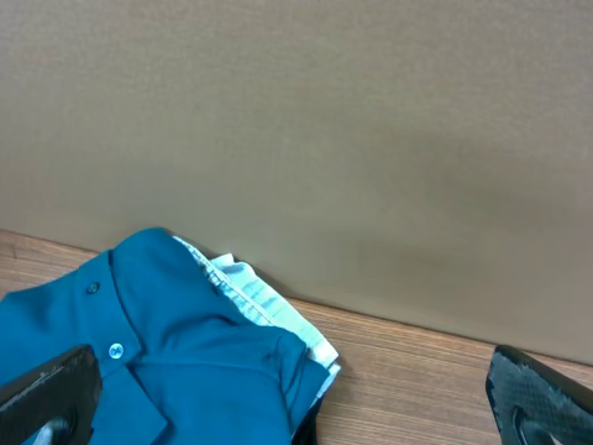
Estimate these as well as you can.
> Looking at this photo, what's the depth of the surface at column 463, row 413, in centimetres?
It's roughly 41.8 cm from the lens.
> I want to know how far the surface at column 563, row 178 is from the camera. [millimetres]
252 mm, roughly.
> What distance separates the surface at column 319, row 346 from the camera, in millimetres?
The camera is 363 mm from the surface at column 319, row 346.
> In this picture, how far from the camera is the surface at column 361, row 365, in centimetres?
That's 43.9 cm.
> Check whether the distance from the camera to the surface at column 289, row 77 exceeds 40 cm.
No.
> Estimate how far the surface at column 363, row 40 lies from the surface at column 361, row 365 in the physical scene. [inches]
They're about 13.6 in apart.
